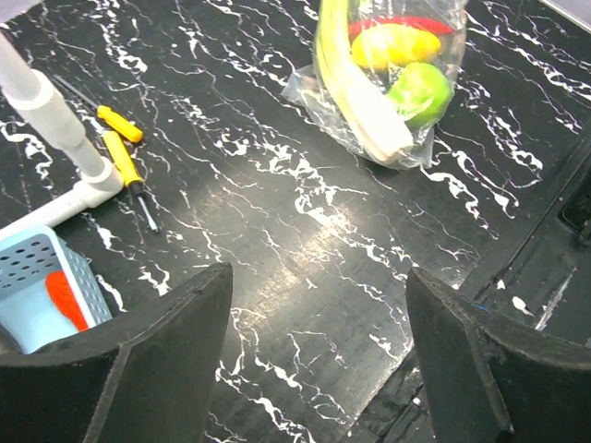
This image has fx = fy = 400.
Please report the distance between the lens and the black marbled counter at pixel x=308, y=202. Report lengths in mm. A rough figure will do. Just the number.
493

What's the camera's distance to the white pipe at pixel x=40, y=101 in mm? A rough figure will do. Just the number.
333

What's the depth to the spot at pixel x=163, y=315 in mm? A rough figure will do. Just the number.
94

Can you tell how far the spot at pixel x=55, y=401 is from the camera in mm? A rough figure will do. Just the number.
54

